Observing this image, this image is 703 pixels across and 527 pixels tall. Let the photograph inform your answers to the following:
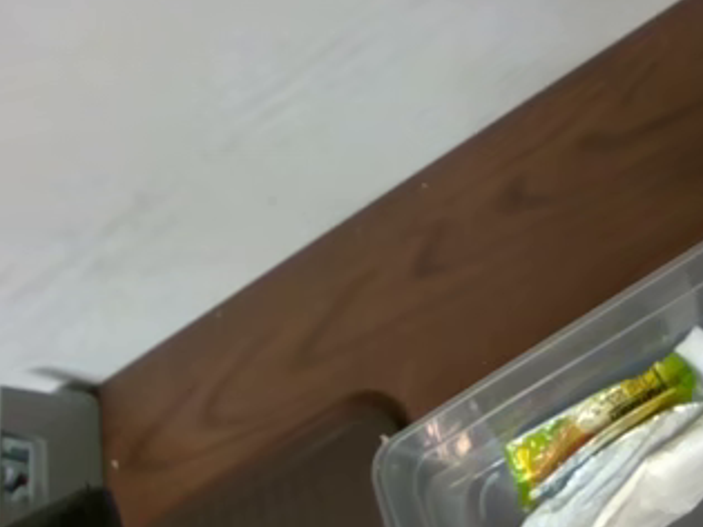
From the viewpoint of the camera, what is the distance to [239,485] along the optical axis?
613 mm

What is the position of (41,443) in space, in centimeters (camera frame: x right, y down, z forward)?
(-27.0, 16.0, 68.7)

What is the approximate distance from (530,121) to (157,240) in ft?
1.076

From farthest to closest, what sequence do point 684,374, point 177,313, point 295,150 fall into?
point 177,313 → point 295,150 → point 684,374

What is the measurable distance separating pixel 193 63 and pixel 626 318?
0.339 meters

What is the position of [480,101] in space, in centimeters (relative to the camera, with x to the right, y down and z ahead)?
(10.9, -13.5, 59.8)

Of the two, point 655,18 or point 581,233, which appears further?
point 655,18

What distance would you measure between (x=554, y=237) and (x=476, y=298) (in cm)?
7.6

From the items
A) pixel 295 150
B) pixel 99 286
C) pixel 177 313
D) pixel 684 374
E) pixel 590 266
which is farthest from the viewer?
pixel 177 313

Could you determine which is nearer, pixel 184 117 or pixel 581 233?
pixel 581 233

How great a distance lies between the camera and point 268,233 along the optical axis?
0.665m

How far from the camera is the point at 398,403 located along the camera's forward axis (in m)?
0.557

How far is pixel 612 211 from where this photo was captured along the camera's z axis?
0.516 meters

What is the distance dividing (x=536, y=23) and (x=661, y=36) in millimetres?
104

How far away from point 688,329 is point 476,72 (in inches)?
10.72

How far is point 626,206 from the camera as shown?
511mm

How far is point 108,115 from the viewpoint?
0.546 metres

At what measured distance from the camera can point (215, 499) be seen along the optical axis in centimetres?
62.1

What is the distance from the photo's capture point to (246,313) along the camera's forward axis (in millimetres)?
696

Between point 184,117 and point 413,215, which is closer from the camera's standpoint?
point 184,117

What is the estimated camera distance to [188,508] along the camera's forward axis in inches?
25.00

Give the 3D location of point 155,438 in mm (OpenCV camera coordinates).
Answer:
(-176, 162, 698)

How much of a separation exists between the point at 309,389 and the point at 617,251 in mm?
276
